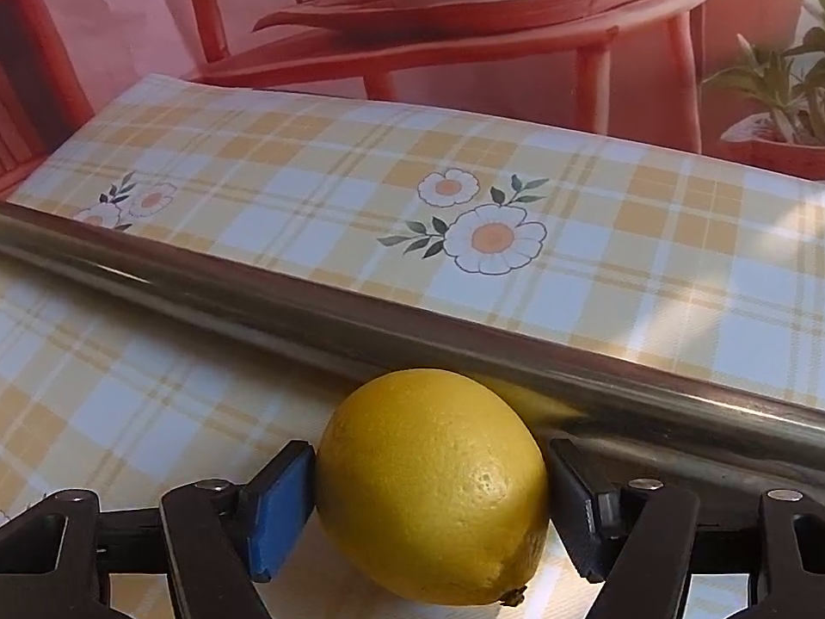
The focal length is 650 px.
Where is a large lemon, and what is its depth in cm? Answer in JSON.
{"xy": [427, 470], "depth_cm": 11.7}
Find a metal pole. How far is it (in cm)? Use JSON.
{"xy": [672, 424], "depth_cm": 15.7}
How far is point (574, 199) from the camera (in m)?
0.260
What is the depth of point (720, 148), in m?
0.606
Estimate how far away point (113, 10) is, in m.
0.410
